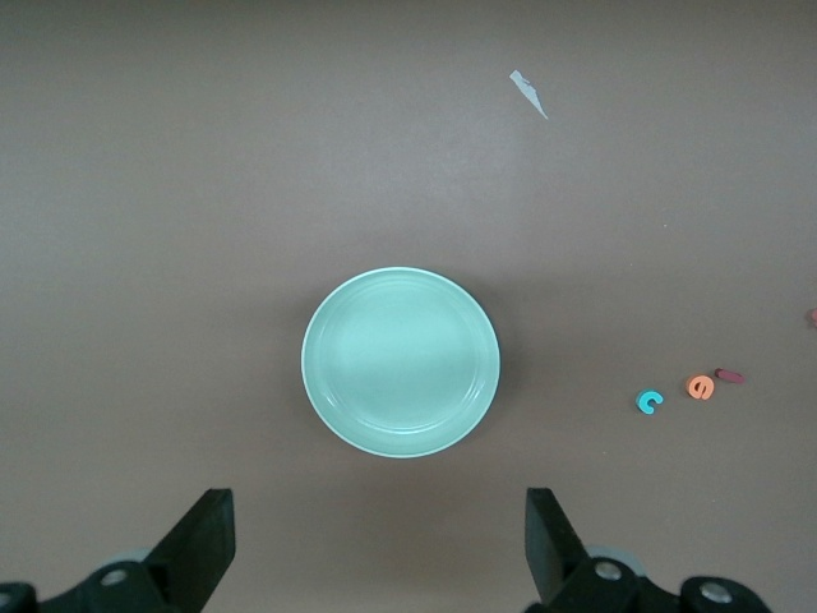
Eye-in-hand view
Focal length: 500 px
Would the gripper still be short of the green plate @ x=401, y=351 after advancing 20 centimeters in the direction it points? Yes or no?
yes
